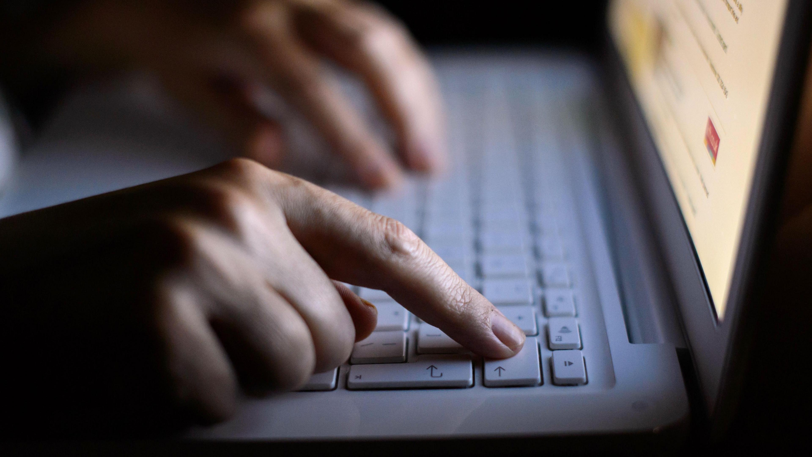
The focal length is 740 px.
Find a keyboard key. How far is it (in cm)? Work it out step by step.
Pixel: (415, 374)
Edge pixels: (347, 379), (472, 369)
Size in pixels = sqrt((472 - 347)**2 + (379 - 369)**2) = 125 px
Real size ~ 3.8 cm
Distance = focal length * real size / size in pixels = 740 * 3.8 / 125 = 22.5 cm
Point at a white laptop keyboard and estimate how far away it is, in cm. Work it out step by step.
Pixel: (483, 252)
Edge pixels: (454, 386), (510, 81)
Size in pixels = sqrt((510 - 454)**2 + (386 - 81)**2) = 310 px
Real size ~ 11.8 cm
Distance = focal length * real size / size in pixels = 740 * 11.8 / 310 = 28.2 cm
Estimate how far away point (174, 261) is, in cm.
19.4
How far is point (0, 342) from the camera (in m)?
0.206
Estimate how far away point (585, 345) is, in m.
0.233
